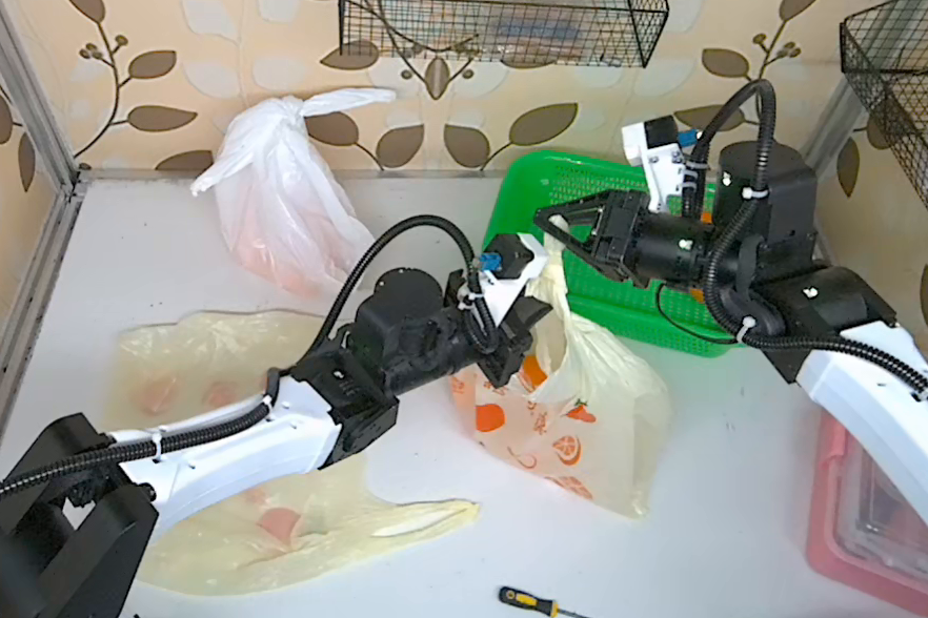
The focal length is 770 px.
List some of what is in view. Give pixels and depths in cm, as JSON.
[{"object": "white plastic bag", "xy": [291, 223], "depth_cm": 100.2}, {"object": "yellow black screwdriver", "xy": [524, 599], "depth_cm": 82.1}]
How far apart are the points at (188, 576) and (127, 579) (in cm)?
40.4
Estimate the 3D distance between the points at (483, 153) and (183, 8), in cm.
50.0
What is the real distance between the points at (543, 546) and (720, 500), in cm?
22.1
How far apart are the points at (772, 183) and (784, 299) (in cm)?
8.2
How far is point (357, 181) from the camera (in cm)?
123.4
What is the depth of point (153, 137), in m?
1.197
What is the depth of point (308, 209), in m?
1.013
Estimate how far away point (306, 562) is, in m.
0.827
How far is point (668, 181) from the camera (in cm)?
67.8
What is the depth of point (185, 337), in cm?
100.5
